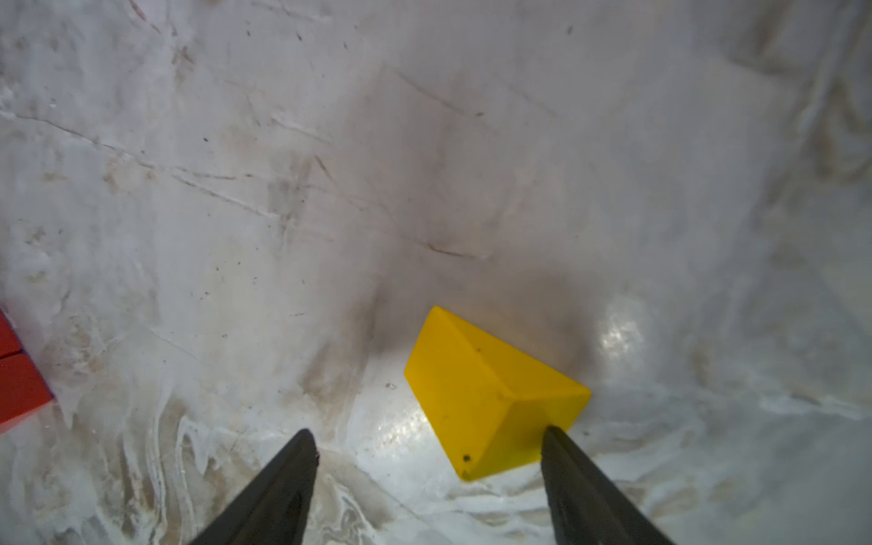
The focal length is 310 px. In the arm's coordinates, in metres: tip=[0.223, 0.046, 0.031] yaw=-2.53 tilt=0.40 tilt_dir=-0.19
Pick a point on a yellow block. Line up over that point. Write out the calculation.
Yellow block: pixel (492, 396)
Spot straight below the gripper: (441, 405)
Offset right in the picture ~ 0.019 m
Offset up in the picture ~ 0.022 m
Picture right, in the arm's axes = (cos(yaw), sin(yaw)) = (cos(-2.53), sin(-2.53)) = (-0.819, -0.574)
Picture up, in the arm's axes = (-sin(yaw), cos(yaw)) = (0.574, -0.819)
Move = offset right * picture right + offset up * picture up = 0.019 * (-0.819, -0.574) + 0.022 * (0.574, -0.819) = (-0.003, -0.029) m
Goal = tip + move = (0.223, 0.046) + (-0.003, -0.029) = (0.220, 0.017) m
Distance to move = sqrt((-0.003)**2 + (-0.029)**2) = 0.029 m
Lined up to begin with (within 0.02 m)? 0.029 >= 0.02, so no
